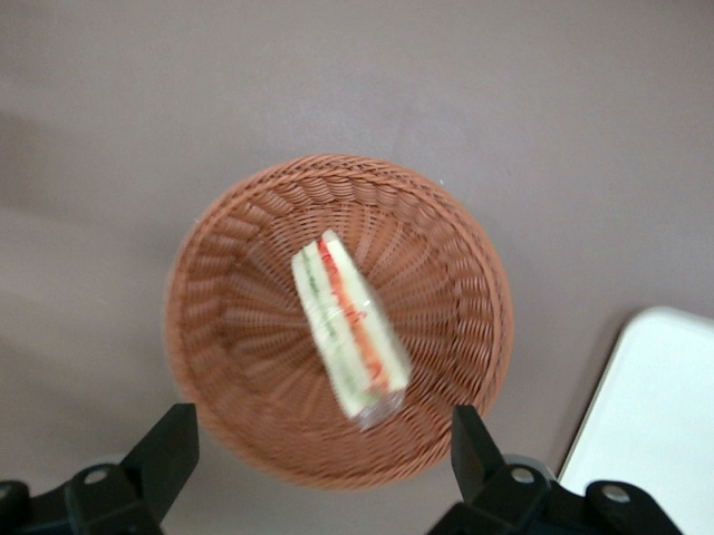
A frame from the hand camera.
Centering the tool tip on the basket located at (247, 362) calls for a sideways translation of 3.7 inches left.
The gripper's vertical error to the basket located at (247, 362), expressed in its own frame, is 2.9 inches down.
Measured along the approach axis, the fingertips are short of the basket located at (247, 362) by 9.4 inches.
